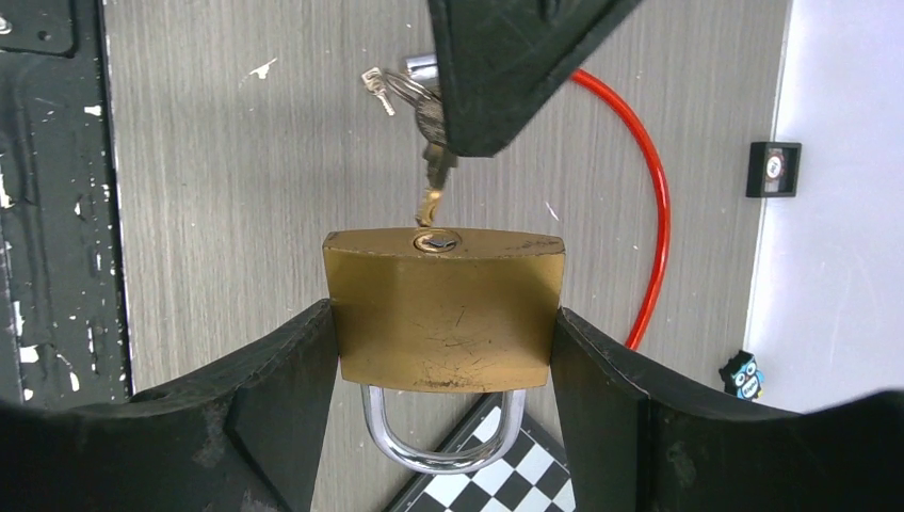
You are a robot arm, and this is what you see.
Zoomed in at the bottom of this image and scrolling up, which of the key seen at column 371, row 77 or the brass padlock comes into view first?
The brass padlock.
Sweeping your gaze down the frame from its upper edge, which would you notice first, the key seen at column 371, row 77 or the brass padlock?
The key.
